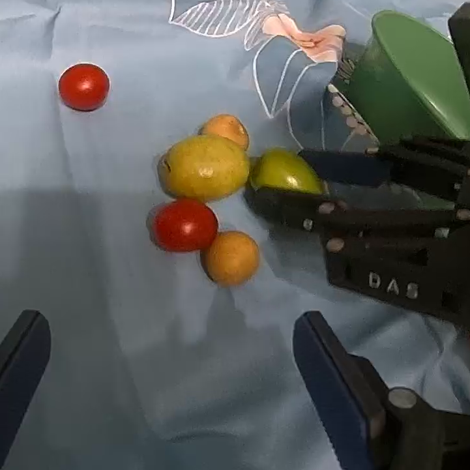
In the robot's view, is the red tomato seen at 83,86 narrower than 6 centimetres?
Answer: Yep
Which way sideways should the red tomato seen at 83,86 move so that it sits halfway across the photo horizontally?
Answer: Right
